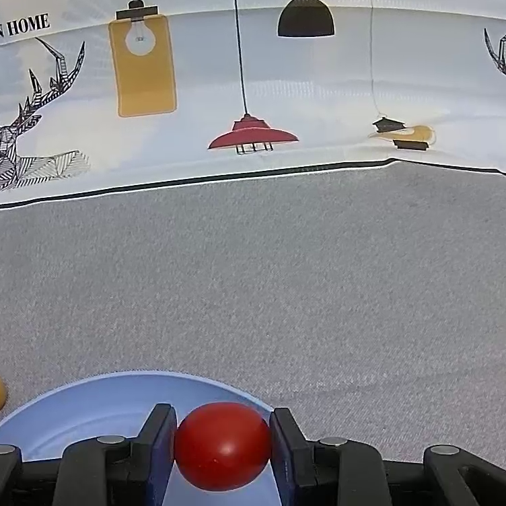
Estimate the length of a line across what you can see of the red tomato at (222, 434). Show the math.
Actual size ~ 2.5 cm
Opposite edges: (222, 402), (222, 490)
Apparent size = 490 - 402 = 88 px
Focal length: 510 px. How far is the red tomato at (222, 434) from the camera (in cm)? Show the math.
Distance from the camera = focal length * actual size / apparent size = 510 * 2.5 / 88 = 14.5 cm
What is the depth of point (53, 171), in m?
0.45
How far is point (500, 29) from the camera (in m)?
0.44
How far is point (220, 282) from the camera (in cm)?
34.1
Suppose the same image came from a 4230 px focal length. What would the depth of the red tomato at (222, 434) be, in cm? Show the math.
Distance from the camera = focal length * actual size / apparent size = 4230 * 2.5 / 88 = 120.2 cm
